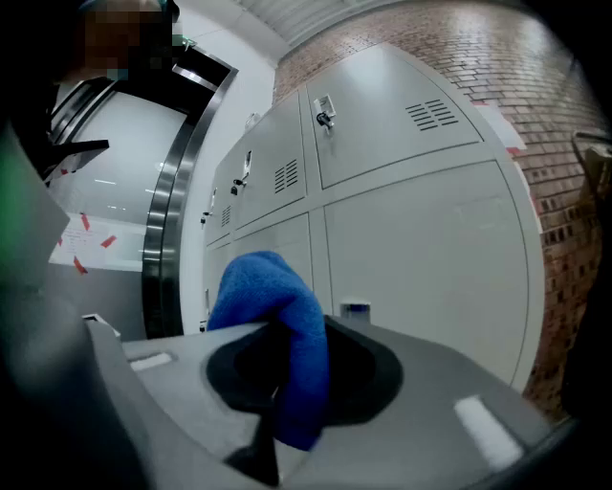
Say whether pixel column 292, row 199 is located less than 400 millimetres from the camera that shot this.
Yes.
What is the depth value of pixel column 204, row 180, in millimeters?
About 625 millimetres.
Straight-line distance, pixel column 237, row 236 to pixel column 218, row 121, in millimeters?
About 929 millimetres.
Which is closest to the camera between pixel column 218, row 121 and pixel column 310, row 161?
Pixel column 310, row 161.
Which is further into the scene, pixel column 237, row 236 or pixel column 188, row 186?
Pixel column 188, row 186.
